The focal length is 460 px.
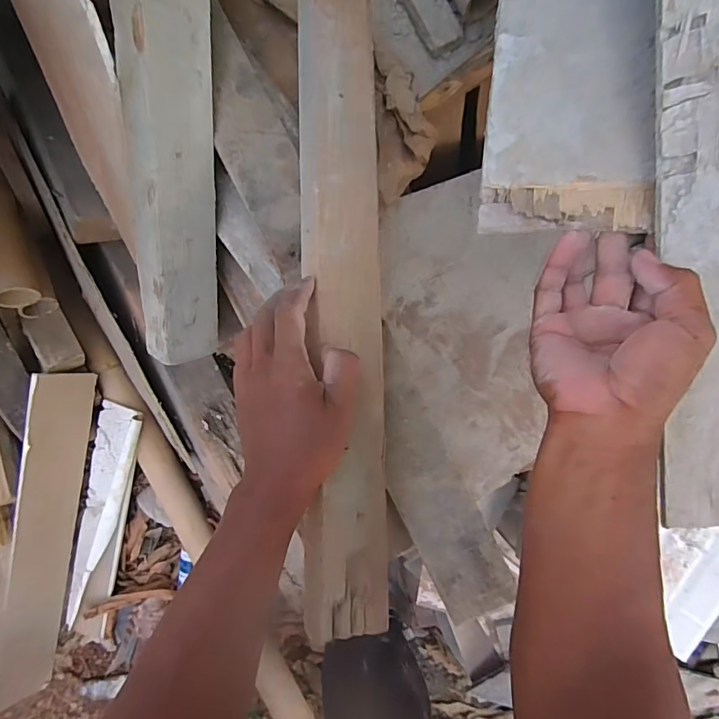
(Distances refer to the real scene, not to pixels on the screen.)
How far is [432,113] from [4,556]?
98.1 centimetres

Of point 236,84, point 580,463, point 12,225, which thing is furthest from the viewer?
point 12,225

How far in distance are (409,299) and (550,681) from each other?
1.134 ft

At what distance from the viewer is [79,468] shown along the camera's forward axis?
2.664 feet

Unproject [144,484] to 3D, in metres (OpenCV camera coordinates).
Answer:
(-0.427, 0.247, 0.868)

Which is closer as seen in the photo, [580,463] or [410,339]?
[580,463]

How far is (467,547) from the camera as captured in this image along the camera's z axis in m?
0.386

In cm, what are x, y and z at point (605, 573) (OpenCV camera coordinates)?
(12.8, 11.4, 25.8)

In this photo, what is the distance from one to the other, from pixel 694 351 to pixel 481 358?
0.261 m

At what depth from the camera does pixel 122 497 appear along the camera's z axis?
82.8 cm

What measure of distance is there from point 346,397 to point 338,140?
202 mm

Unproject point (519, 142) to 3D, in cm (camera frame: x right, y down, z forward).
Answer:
(10.1, -14.0, 31.9)

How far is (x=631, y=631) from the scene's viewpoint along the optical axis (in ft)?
0.818

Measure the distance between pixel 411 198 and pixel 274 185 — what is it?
193mm

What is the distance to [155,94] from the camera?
1.141 ft

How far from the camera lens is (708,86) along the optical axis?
27.6cm

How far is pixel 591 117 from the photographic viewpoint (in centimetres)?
31.3

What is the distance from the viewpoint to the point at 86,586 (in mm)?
859

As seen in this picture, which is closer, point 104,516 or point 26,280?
point 26,280

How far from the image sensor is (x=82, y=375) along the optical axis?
0.770 meters

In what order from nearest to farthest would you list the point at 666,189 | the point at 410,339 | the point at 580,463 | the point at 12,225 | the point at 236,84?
the point at 580,463, the point at 666,189, the point at 236,84, the point at 410,339, the point at 12,225

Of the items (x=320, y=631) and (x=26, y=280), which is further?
(x=26, y=280)

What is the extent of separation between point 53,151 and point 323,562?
2.117 feet
